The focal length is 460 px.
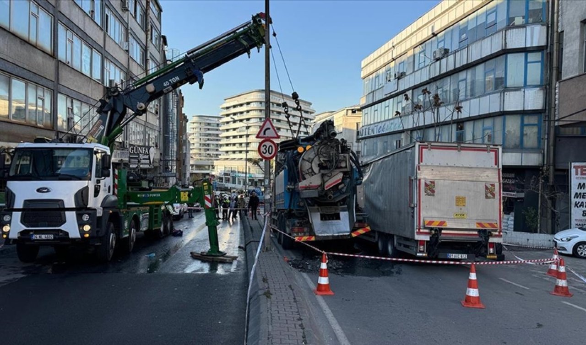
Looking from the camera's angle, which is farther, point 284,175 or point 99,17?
point 99,17

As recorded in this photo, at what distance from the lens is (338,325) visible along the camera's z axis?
6465mm

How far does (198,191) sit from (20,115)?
10079 millimetres

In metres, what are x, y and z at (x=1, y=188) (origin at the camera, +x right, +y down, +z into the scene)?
(-10.85, 0.60, 16.95)

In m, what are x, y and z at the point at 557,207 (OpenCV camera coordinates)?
(13.53, 1.77, 23.28)

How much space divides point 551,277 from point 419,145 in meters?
4.49

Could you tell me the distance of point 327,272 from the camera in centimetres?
845

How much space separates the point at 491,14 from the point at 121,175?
23032mm

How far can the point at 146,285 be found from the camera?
8.97 m

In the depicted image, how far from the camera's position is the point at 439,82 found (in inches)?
1259

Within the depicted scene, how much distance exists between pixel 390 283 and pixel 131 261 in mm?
6728

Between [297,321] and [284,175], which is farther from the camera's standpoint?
[284,175]

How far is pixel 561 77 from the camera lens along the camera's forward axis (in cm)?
2308

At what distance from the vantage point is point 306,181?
43.0 ft

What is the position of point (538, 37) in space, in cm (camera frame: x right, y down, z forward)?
(1295, -712, 2408)

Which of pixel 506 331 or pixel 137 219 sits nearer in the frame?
pixel 506 331

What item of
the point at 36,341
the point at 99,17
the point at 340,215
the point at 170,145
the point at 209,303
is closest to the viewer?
the point at 36,341

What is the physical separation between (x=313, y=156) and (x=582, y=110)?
11.1m

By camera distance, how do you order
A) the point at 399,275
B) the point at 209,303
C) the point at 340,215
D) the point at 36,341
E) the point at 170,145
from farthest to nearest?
the point at 170,145 → the point at 340,215 → the point at 399,275 → the point at 209,303 → the point at 36,341

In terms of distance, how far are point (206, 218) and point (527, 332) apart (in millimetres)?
8539

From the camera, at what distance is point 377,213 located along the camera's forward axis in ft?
47.0

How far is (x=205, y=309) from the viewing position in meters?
7.24

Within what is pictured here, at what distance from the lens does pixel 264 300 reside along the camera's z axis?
6.85m
